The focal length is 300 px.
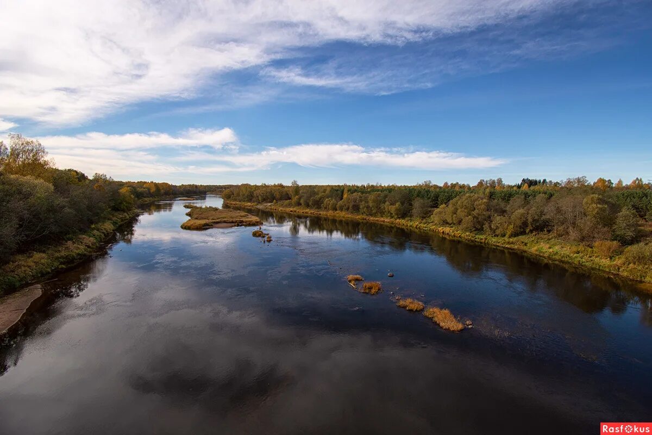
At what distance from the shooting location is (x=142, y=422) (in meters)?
13.1

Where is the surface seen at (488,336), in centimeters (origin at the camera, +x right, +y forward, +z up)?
(1130, 2105, -828)

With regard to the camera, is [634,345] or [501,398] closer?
[501,398]

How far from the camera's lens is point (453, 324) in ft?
72.7

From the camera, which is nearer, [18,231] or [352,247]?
[18,231]

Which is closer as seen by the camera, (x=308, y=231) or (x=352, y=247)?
(x=352, y=247)

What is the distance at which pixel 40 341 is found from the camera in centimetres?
1934

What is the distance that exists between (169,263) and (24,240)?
46.5ft

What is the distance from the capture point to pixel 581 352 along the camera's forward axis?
1966cm

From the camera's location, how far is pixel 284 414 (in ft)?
45.1

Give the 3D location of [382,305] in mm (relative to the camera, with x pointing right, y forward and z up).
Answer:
(4865, 25969, -7518)

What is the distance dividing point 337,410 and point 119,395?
34.5ft

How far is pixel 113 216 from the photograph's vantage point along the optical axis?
234 feet

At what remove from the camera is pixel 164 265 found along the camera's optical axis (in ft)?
118

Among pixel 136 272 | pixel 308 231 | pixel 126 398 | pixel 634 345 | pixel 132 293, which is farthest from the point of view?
pixel 308 231

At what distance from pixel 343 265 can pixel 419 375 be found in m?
21.7

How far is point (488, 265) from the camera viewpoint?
40.8 metres

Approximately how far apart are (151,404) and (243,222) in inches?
2483

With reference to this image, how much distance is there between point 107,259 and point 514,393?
44.8 m

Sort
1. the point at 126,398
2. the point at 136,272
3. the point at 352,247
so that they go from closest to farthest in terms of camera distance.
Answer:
1. the point at 126,398
2. the point at 136,272
3. the point at 352,247

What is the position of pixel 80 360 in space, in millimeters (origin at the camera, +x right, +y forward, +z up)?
(-14025, 17328, -8185)

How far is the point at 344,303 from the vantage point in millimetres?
26156

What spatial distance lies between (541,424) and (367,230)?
57.0 m
